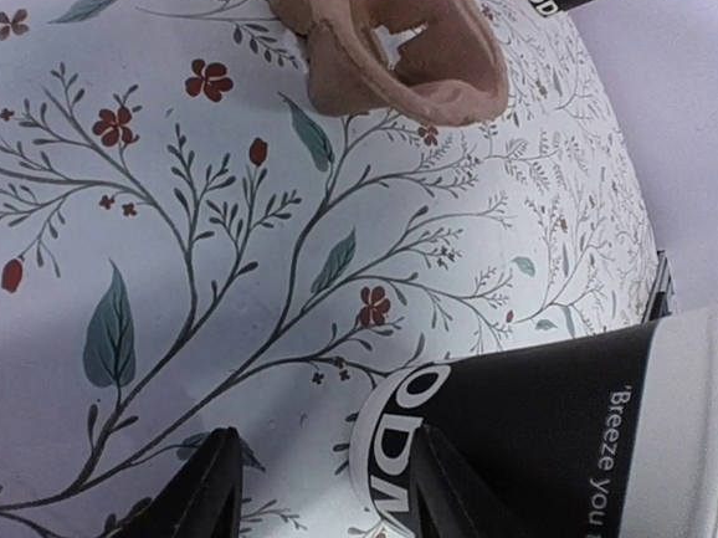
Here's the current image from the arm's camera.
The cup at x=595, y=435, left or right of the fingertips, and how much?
49 mm to the right.
